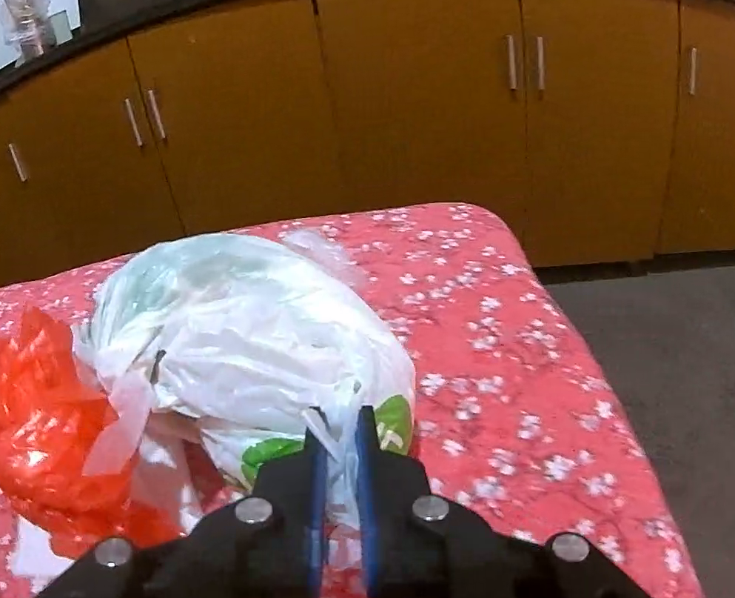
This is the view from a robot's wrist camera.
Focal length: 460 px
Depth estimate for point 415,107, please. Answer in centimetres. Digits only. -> 82.4
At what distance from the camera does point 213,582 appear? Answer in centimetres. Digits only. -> 5.9
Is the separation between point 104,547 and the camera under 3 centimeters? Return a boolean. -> False
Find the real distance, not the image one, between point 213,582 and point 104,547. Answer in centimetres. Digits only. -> 2.2
